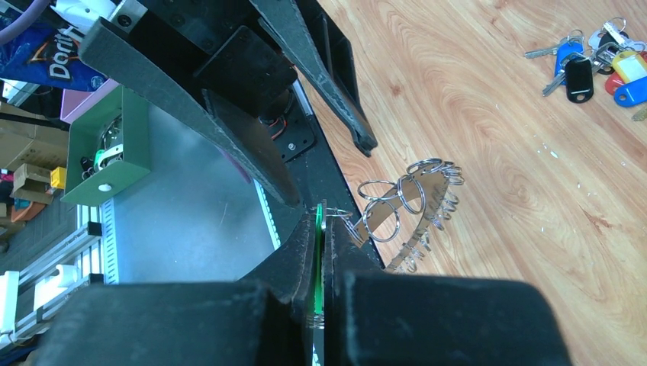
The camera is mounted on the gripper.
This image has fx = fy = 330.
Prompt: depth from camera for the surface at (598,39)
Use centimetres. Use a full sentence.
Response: In this image, the depth of the surface at (598,39) is roughly 33.9 cm.

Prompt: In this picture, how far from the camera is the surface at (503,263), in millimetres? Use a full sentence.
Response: The depth of the surface at (503,263) is 326 mm.

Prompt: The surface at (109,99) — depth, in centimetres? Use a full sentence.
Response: Along the camera's viewing axis, the surface at (109,99) is 69.9 cm out.

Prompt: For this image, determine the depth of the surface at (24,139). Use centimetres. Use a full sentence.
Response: The camera sees the surface at (24,139) at a depth of 231.2 cm.

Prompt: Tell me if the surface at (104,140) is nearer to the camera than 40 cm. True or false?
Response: false

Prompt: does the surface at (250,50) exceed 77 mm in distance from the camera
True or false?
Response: true

